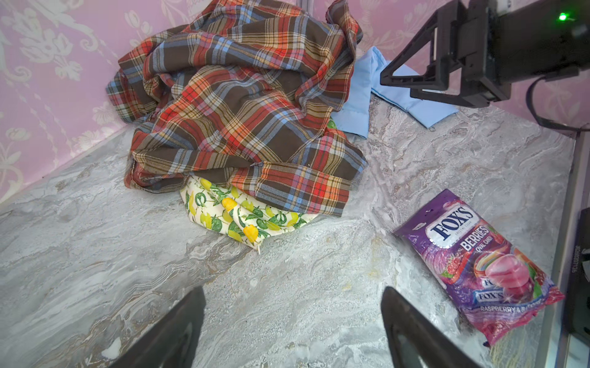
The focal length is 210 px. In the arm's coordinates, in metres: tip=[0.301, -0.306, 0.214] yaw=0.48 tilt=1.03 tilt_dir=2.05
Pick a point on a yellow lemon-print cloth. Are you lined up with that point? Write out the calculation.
Yellow lemon-print cloth: pixel (222, 208)
Going straight down, the gripper lands at: (291, 314)
Offset right in the image ~ -0.102 m
Offset up in the image ~ 0.126 m
Image right, in the arm's axes = (cos(yaw), sin(yaw)) = (cos(0.48), sin(0.48)) = (0.887, 0.462)
Image up, in the arm's axes = (-sin(yaw), cos(yaw)) = (-0.462, 0.887)
Move = offset right * image right + offset up * image up = -0.102 * (0.887, 0.462) + 0.126 * (-0.462, 0.887) = (-0.149, 0.065) m
Target = tip + move = (0.301, -0.306) + (-0.149, 0.065) = (0.152, -0.241) m
Length of the move = sqrt((-0.149)**2 + 0.065**2) = 0.163 m
Lined up (within 0.02 m)? 0.163 >= 0.02, so no
